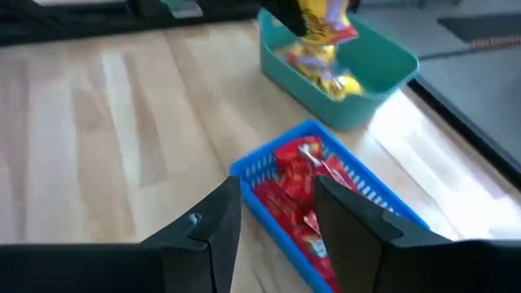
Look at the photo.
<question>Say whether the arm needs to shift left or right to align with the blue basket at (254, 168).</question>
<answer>left</answer>
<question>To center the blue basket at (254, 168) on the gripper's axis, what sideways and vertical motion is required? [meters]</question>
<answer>left: 0.015, down: 0.056</answer>
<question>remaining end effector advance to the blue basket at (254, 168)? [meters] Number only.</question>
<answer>0.137</answer>
